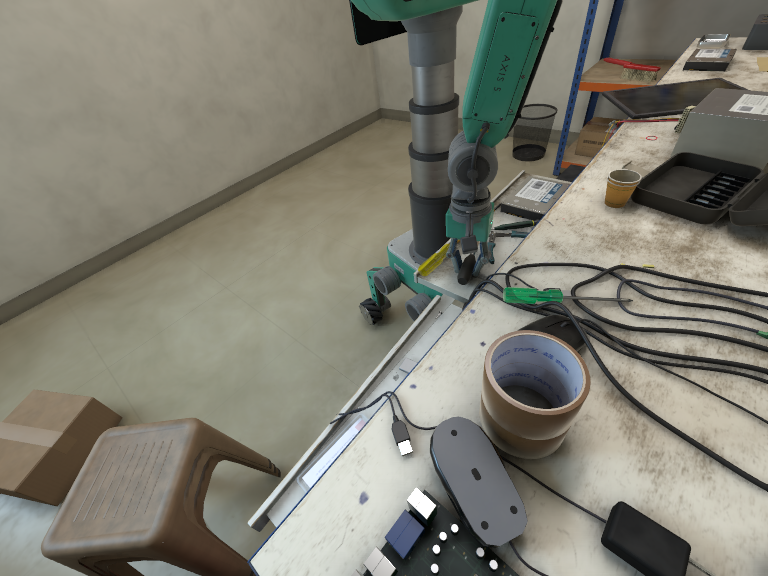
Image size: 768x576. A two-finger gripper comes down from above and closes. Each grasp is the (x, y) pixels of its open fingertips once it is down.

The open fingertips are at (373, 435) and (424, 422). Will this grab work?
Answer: Yes

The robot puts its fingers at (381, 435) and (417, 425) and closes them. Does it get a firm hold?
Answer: Yes

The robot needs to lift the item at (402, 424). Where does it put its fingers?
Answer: [[382, 439], [416, 425]]

